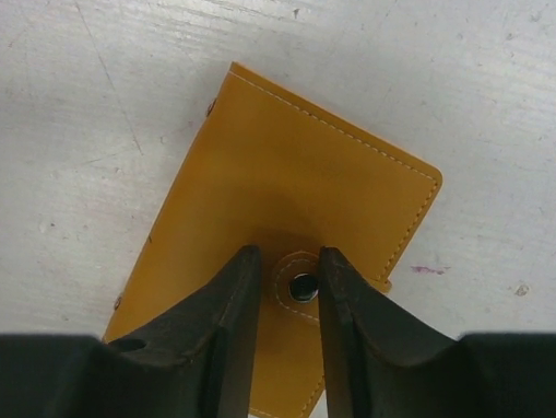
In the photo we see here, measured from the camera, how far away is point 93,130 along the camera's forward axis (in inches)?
6.04

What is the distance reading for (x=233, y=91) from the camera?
0.14m

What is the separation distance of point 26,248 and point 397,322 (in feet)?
0.44

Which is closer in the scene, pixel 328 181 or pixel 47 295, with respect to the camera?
pixel 328 181

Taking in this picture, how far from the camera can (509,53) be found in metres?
0.15

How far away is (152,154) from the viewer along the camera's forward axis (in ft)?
0.52

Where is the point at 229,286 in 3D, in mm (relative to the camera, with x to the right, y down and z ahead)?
(-11, 17, 106)

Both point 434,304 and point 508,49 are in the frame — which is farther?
point 434,304

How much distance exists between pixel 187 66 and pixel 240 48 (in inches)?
0.70

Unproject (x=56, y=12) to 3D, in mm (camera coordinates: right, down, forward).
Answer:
(-66, -59, 142)

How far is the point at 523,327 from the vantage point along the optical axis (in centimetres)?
18.9

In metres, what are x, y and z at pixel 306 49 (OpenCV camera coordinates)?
(0.009, -0.051, 0.150)

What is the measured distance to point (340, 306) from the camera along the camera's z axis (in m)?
0.09

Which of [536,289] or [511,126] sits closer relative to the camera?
[511,126]

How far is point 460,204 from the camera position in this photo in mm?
171

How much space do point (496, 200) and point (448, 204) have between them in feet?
0.06

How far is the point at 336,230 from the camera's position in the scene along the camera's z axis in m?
0.15

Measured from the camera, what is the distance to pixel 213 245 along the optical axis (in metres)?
0.15

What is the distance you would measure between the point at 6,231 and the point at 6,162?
0.02m

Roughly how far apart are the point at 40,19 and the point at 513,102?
0.15 m

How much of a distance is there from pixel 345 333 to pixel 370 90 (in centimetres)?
9.7
